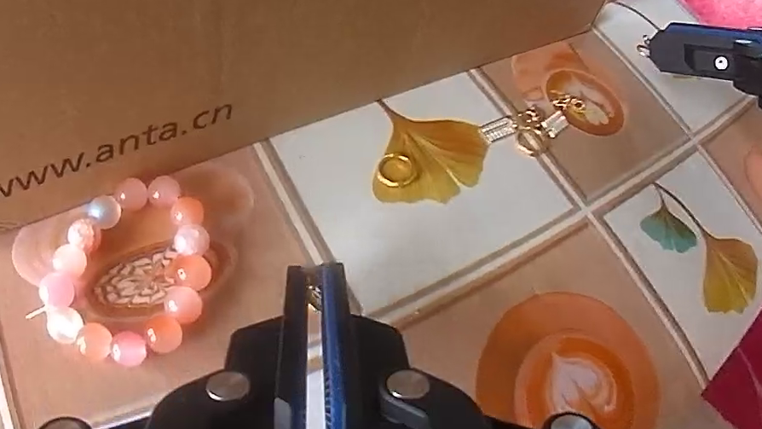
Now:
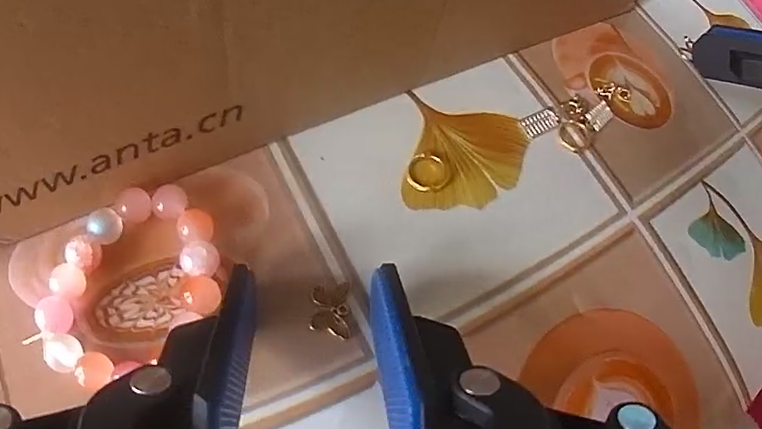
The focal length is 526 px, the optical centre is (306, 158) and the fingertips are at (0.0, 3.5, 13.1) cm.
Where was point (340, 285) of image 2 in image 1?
[318, 266]
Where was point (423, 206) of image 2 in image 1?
[391, 200]
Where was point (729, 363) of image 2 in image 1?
[685, 345]
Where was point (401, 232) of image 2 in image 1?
[371, 222]
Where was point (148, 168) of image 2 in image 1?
[145, 160]
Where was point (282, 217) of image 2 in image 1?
[265, 207]
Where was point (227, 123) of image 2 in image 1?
[217, 120]
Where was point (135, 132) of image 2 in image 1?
[138, 125]
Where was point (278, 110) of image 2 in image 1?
[264, 111]
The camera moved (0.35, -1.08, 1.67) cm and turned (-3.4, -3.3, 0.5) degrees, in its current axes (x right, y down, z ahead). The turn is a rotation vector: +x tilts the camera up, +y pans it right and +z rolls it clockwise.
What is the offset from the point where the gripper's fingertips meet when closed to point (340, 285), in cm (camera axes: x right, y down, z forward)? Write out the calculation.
In image 1: (318, 266)
Lens distortion: small
Corrected for the turn = (318, 266) rotated by (3.4, 3.3, -0.5) degrees = (349, 234)
Disparity in y = 234 - 285 = -51 px
Pixels from centre = 234 - 158 = 76 px
Depth = (focal length * move down - pixels from centre * move ahead) / disparity = (526 * (-1.08) - 76 * 1.67) / (-51) = (-568.08 - 126.92) / (-51) = -695 / (-51) = 13.6 cm
Right of the camera = (x - centre x) * depth / focal length = (340 - 306) * 13.6 / 526 = 0.9 cm
Down from the camera = (y - centre y) * depth / focal length = (285 - 158) * 13.6 / 526 = 3.3 cm
Offset = (right, down, depth) - fingertips = (0.9, 3.3, 13.6) - (0.0, 3.5, 13.1) = (0.9, -0.2, 0.5) cm
Between the fingers? maybe
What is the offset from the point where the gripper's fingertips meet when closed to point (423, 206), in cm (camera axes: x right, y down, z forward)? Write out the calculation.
In image 1: (391, 200)
Lens distortion: small
Corrected for the turn = (391, 200) rotated by (3.4, 3.3, -0.5) degrees = (422, 168)
Disparity in y = 168 - 206 = -38 px
Pixels from centre = 168 - 158 = 10 px
Depth = (focal length * move down - pixels from centre * move ahead) / disparity = (526 * (-1.08) - 10 * 1.67) / (-38) = (-568.08 - 16.7) / (-38) = -584.78 / (-38) = 15.4 cm
Right of the camera = (x - centre x) * depth / focal length = (423 - 306) * 15.4 / 526 = 3.4 cm
Down from the camera = (y - centre y) * depth / focal length = (206 - 158) * 15.4 / 526 = 1.4 cm
Offset = (right, down, depth) - fingertips = (3.4, 1.4, 15.4) - (0.0, 3.5, 13.1) = (3.4, -2.1, 2.3) cm
Between the fingers? no
